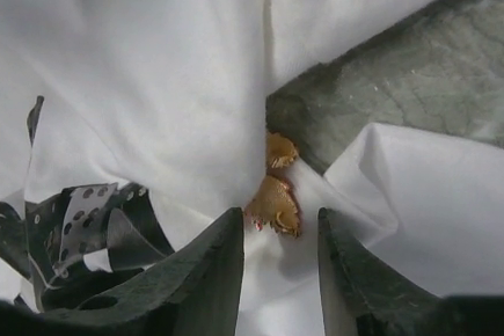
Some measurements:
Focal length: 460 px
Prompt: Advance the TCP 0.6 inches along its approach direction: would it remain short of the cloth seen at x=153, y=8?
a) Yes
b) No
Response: a

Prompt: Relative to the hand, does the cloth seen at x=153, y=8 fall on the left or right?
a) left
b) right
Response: a

